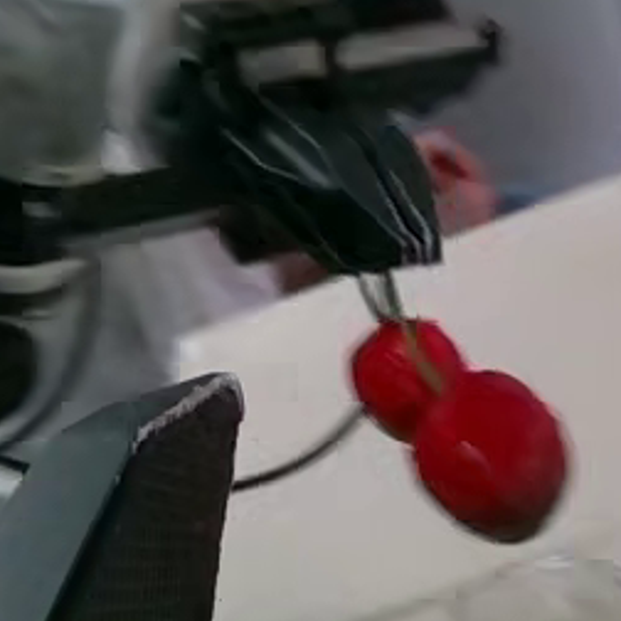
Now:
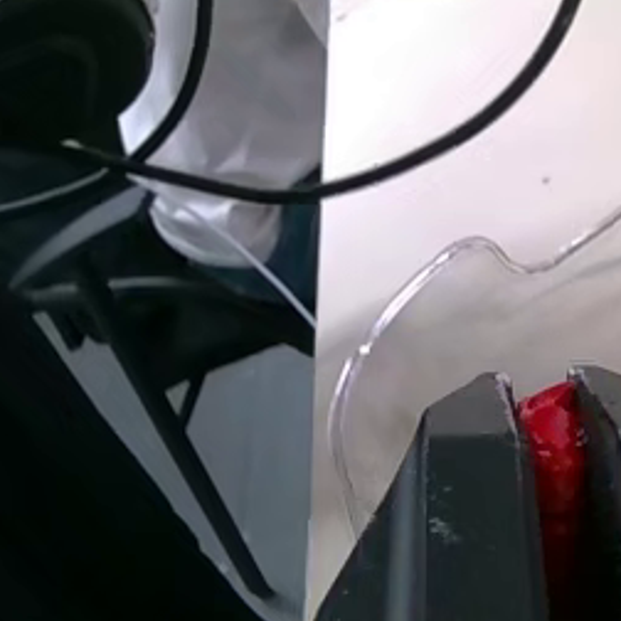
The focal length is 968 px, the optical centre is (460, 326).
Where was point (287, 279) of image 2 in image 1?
hidden
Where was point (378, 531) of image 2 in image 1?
on the gripper
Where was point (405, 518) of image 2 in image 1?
on the gripper
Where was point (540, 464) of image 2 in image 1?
on the gripper
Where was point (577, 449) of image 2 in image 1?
on the gripper
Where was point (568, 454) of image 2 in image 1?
on the gripper
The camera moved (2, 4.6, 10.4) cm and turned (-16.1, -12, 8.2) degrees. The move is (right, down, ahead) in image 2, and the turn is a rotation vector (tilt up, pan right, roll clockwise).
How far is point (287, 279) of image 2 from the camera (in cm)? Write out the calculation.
Match in image 1: hidden, so can't triangulate
Depth by eye ≈ 108.0 cm
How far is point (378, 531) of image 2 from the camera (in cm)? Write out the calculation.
Match in image 1: it moves with the camera, so can't triangulate
Depth by eye ≈ 7.1 cm
